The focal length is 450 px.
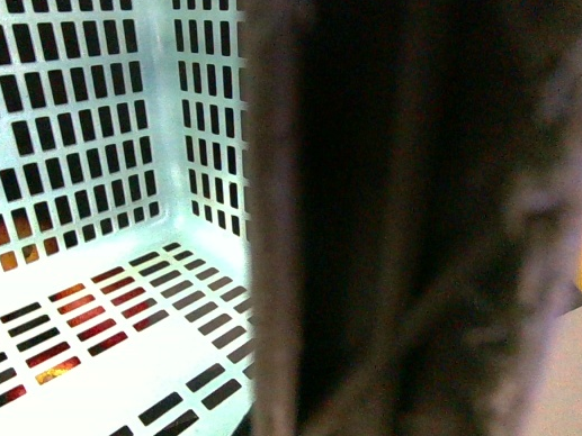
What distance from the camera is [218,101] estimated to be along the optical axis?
281mm

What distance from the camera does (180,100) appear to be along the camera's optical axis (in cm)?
30.6

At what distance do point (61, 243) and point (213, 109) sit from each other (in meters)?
0.135

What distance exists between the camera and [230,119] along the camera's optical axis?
279 mm

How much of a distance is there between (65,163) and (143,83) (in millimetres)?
76

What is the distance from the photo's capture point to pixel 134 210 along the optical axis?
327 millimetres

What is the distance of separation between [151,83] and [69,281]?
14.9 centimetres

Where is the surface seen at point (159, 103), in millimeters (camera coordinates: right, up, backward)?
(-92, 80, -312)

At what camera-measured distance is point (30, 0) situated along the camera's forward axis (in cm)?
24.0

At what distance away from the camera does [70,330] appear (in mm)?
269

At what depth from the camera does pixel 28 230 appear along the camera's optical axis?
0.922ft

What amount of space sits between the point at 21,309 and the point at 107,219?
0.078 meters

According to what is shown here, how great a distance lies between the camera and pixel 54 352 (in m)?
0.256

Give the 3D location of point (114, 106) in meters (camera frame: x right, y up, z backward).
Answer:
(-0.118, 0.075, -0.297)

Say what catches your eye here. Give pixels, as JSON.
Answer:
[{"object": "dark blurry bar", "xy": [399, 203]}]
